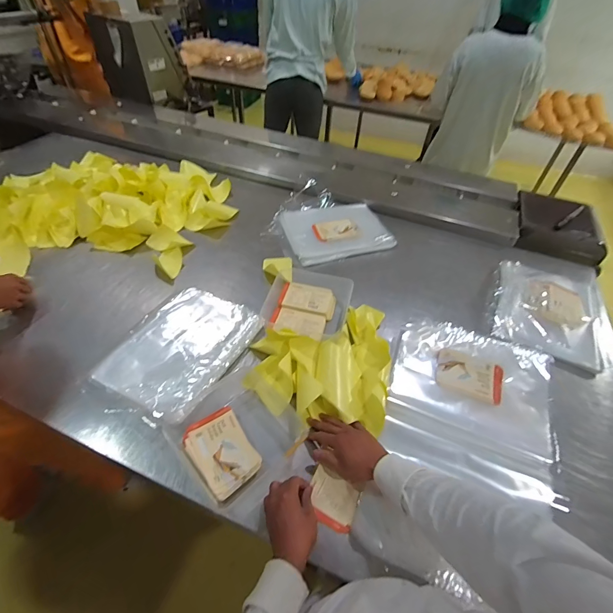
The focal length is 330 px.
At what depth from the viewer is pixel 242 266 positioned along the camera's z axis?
0.98 m

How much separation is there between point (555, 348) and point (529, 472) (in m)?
0.32

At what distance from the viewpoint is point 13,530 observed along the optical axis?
1.19m

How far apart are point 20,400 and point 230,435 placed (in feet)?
1.47

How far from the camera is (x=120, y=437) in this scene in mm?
632

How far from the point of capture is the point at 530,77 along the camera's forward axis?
4.767ft

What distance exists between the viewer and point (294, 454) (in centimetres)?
61.9

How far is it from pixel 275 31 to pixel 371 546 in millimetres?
2295

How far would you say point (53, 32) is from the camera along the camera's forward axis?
1.94m

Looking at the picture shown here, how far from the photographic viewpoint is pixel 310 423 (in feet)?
2.10

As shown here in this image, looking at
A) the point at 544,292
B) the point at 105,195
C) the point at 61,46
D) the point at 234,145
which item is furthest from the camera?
the point at 61,46

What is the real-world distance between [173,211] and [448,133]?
144.0cm

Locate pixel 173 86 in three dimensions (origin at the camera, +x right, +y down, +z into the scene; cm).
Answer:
(-70.3, -116.3, 176.7)

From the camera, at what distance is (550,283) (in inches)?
35.94

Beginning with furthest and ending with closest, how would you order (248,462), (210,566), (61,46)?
(61,46) → (210,566) → (248,462)

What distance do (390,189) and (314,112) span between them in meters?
1.18

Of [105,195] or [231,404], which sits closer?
[231,404]

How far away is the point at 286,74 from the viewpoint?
6.295ft

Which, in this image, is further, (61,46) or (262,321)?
(61,46)

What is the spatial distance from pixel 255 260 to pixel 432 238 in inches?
23.03

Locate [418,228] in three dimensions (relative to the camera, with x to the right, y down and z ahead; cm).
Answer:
(37.5, -26.1, 111.7)

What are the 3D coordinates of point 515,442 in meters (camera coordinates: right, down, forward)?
(0.399, 0.259, 0.636)

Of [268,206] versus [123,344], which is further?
[268,206]
